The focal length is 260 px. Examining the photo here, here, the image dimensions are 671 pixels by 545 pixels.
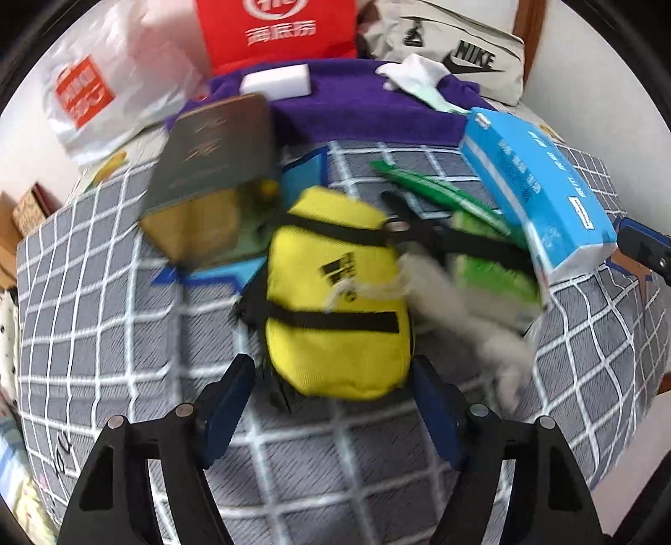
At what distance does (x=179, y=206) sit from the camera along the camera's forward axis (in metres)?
0.10

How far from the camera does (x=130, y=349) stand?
0.12 m

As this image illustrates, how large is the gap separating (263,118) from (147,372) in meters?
0.17

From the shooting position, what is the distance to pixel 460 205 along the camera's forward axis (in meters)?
0.14

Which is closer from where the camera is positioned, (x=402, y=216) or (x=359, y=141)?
(x=402, y=216)

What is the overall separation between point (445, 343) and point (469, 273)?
4.1cm

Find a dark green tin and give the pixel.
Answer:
(214,168)

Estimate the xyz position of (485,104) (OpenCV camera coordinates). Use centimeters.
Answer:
(19.5, -23.6, 21.6)

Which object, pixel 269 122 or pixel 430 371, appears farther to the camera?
pixel 269 122

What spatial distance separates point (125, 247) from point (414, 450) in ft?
0.79

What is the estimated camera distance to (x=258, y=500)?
0.09 meters

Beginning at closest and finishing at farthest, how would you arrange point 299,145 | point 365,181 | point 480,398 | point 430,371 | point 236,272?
point 430,371 → point 480,398 → point 236,272 → point 365,181 → point 299,145

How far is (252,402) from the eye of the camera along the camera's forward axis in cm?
11.8

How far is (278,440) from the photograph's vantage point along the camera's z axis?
4.33 inches

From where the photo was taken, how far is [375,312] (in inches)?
4.13

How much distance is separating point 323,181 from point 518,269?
0.481 ft

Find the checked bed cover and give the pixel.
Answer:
(105, 336)

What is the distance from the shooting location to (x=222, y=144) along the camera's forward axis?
4.54 inches

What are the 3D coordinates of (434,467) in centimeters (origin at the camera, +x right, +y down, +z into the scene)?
(5.3, 9.1, 10.2)
